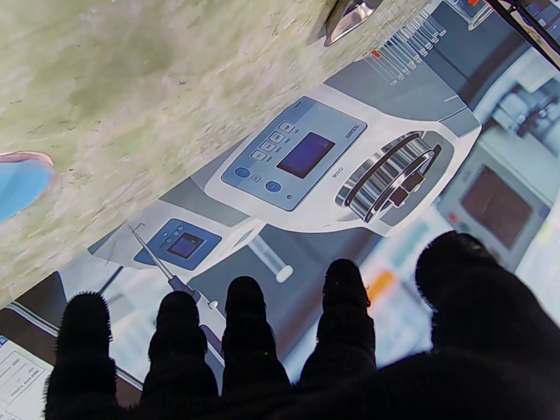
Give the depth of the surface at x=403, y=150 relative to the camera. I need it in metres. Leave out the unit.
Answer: 0.810
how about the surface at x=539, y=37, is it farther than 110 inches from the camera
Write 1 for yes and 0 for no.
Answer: 0
